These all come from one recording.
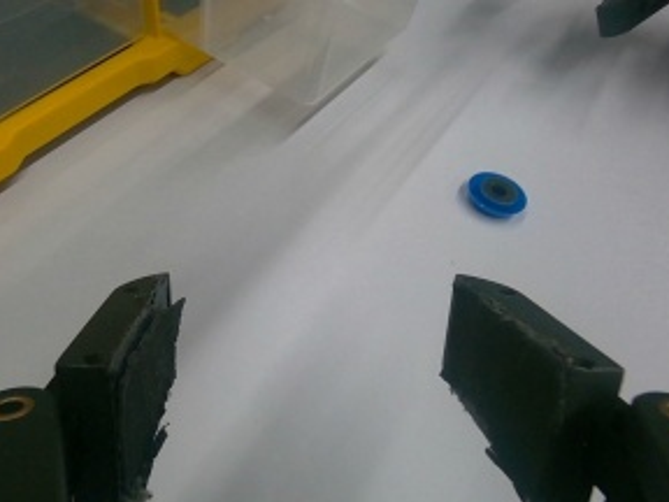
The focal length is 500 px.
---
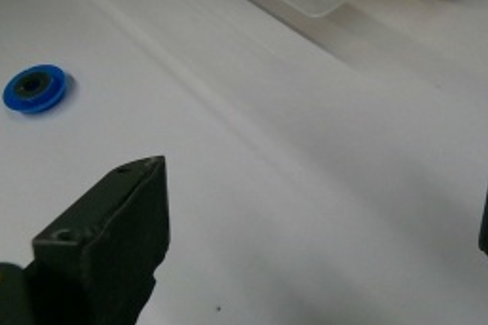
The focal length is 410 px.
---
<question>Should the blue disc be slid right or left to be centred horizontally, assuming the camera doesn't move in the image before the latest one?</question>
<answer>left</answer>
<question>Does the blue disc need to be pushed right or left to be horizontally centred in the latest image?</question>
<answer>right</answer>
